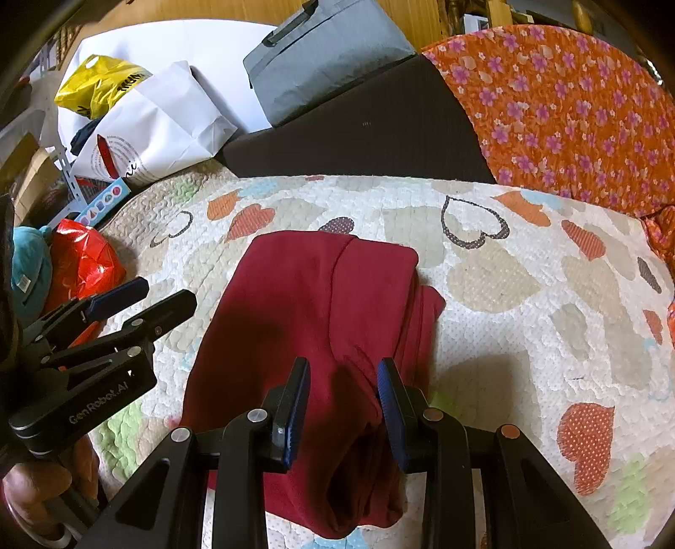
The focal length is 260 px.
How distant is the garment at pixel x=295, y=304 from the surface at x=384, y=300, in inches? 3.0
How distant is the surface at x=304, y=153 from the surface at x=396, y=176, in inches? 8.2
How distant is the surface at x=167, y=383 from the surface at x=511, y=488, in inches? 12.1
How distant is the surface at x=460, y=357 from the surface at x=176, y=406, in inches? 11.0
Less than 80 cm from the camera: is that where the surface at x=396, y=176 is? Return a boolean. True
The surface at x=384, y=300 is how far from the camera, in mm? 187
